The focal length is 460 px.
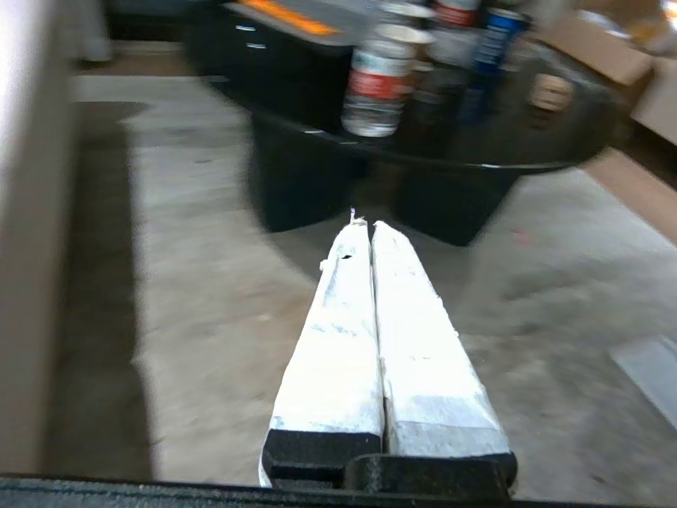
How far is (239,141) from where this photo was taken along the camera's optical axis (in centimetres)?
142.3

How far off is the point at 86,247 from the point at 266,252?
404mm

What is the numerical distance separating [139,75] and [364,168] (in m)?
0.942

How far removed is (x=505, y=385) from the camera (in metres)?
0.928

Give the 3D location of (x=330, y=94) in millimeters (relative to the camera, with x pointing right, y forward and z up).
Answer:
(-15, 788, 275)

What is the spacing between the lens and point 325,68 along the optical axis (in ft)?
2.863

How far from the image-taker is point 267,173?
3.249 feet

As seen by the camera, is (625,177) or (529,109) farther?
(625,177)

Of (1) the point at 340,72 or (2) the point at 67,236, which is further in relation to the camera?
(2) the point at 67,236

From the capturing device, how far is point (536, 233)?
1338 millimetres

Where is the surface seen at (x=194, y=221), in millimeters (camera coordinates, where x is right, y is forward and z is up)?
(-360, 1131, 82)

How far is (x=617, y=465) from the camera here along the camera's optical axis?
841mm

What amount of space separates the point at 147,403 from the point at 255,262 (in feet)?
1.302

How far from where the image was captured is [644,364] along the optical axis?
1032mm

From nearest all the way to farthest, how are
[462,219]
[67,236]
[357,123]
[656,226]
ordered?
[357,123]
[67,236]
[462,219]
[656,226]

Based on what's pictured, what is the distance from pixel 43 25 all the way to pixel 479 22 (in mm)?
878

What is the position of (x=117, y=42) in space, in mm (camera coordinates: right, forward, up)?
(-896, 1818, 855)

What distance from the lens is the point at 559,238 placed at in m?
1.345

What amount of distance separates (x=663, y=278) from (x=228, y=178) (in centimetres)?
125.7

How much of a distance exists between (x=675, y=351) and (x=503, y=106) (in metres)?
0.729

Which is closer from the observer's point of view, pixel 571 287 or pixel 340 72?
pixel 340 72

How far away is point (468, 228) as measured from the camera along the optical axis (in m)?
1.177

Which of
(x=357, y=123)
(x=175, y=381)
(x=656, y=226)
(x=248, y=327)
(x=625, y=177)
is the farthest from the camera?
(x=625, y=177)
